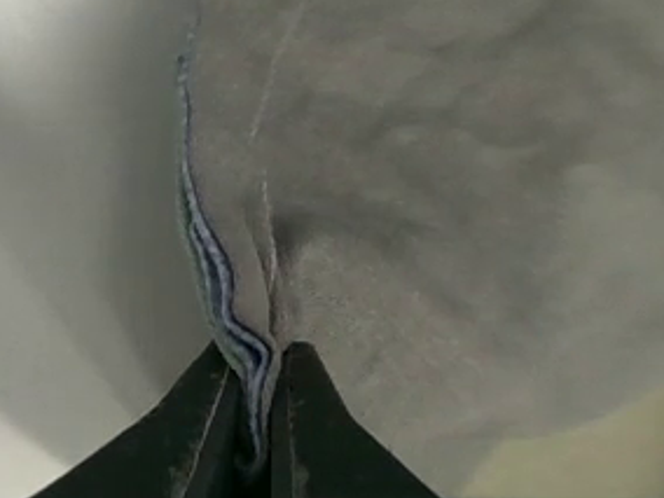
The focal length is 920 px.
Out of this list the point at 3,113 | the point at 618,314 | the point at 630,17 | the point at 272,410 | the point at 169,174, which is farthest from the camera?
the point at 618,314

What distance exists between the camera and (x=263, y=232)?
0.706 ft

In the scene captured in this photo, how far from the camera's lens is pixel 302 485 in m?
0.085

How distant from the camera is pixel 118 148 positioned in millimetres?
212

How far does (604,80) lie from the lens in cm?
25.1

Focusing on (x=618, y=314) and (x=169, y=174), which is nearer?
(x=169, y=174)

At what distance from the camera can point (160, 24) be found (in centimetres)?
20.6

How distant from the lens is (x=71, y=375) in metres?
0.227

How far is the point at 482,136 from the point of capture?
0.796ft

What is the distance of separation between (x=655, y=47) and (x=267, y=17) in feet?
0.366

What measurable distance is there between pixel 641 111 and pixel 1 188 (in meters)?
0.172

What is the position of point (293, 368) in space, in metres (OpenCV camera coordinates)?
(-0.005, 0.016, 0.125)

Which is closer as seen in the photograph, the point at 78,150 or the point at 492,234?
the point at 78,150

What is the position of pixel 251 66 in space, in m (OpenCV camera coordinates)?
(-0.019, -0.043, 0.213)

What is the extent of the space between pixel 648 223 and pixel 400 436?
0.095 m

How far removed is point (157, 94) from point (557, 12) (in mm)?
106

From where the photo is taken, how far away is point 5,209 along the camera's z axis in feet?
0.678

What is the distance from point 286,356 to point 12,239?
0.105 m

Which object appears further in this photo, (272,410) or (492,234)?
(492,234)

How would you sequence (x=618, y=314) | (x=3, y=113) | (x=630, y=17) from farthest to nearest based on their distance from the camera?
1. (x=618, y=314)
2. (x=630, y=17)
3. (x=3, y=113)

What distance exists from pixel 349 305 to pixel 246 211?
0.140ft

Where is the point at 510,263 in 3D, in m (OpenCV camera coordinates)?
(0.049, 0.004, 0.256)

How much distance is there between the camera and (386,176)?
0.774 feet
